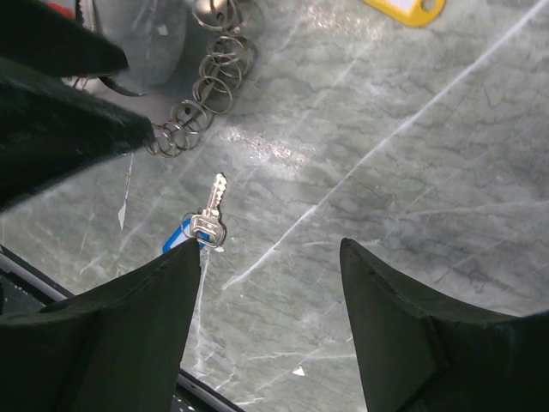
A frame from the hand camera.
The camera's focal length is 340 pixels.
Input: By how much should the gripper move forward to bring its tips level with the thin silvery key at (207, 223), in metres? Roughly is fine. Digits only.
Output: 0.06
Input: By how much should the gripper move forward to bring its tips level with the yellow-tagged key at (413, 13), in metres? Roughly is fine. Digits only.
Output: 0.08
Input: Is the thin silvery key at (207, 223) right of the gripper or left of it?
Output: left
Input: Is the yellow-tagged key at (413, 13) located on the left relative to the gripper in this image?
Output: No.
